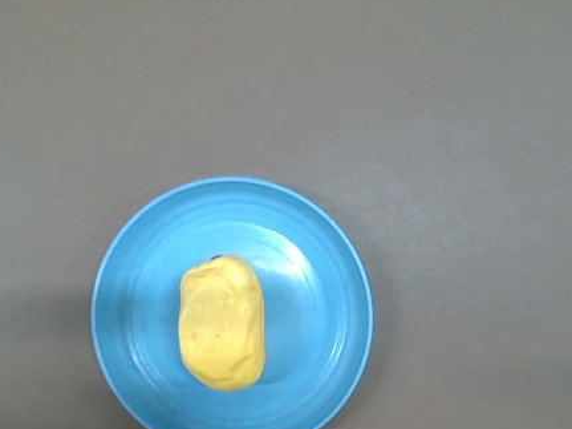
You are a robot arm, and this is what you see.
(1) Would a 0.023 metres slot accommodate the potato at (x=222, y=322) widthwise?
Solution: No
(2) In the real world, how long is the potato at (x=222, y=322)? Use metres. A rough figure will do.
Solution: 0.09 metres
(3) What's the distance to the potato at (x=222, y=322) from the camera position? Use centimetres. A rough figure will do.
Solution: 33 centimetres
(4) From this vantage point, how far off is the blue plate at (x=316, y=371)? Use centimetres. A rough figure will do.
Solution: 37 centimetres
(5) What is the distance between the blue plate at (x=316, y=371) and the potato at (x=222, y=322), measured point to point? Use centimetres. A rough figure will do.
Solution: 8 centimetres
